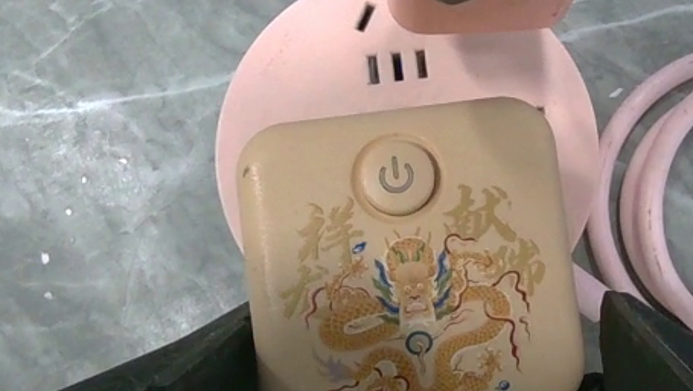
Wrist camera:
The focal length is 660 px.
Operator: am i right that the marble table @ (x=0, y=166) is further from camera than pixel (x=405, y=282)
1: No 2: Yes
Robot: 2
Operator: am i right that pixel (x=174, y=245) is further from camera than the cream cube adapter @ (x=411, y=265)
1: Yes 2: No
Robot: 1
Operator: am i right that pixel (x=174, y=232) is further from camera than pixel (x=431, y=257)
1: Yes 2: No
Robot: 1
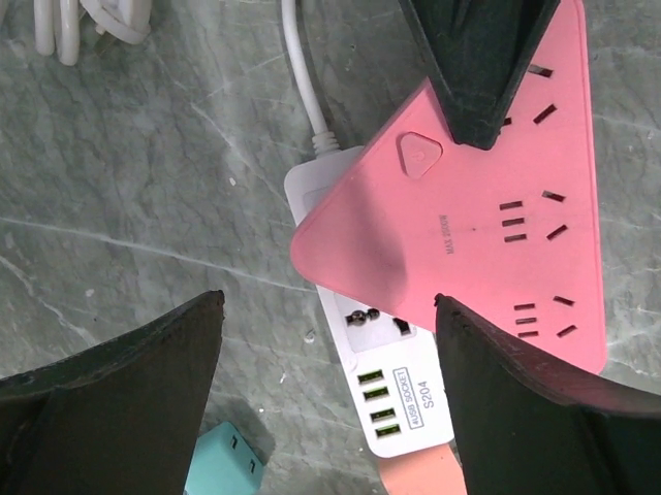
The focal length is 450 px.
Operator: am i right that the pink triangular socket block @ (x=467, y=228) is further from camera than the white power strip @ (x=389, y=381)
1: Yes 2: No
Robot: 2
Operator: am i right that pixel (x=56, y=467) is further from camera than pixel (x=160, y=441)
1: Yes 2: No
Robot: 2
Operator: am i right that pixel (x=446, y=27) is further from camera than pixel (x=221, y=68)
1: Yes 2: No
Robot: 2
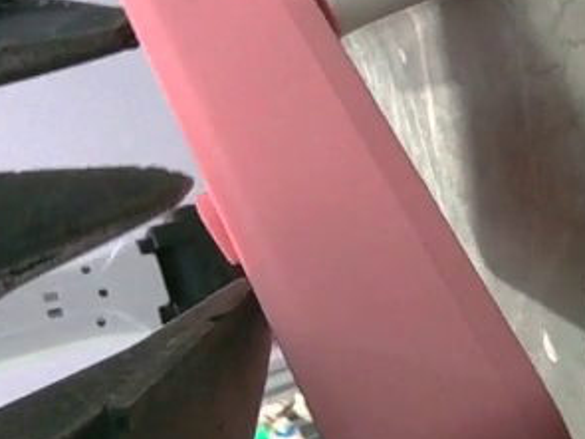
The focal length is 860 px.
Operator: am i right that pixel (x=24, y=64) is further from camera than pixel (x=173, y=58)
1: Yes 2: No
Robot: 1
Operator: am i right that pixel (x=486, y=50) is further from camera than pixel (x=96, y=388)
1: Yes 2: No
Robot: 1
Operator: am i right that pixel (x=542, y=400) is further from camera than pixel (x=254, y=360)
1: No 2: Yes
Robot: 1
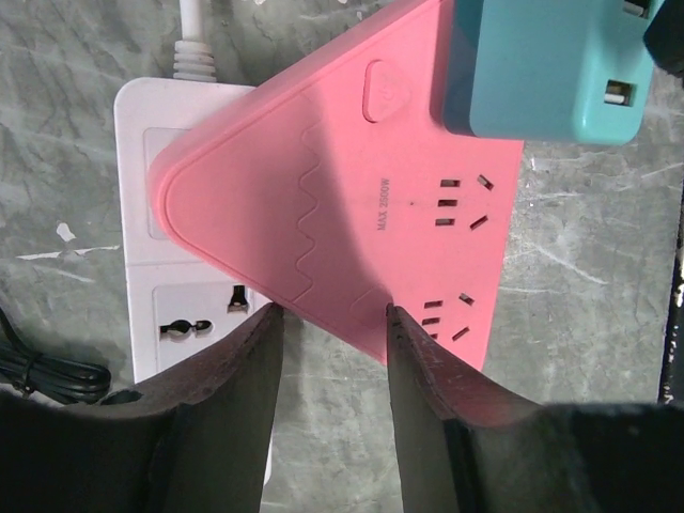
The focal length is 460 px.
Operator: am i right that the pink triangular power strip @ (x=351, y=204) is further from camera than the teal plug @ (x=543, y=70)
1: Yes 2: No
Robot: 1
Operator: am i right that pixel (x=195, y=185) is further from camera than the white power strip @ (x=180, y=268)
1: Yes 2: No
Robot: 2
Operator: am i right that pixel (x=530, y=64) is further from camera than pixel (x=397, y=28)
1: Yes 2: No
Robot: 2
